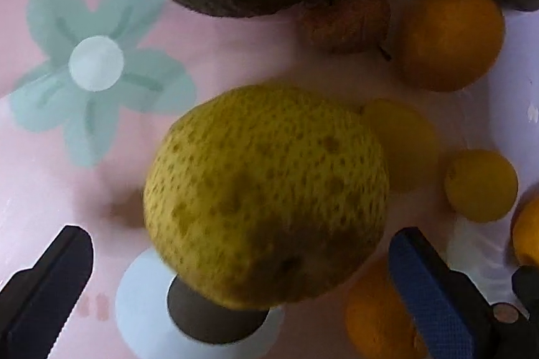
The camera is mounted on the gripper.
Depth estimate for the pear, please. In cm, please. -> 8.3 centimeters
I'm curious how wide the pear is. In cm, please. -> 6.7 centimeters
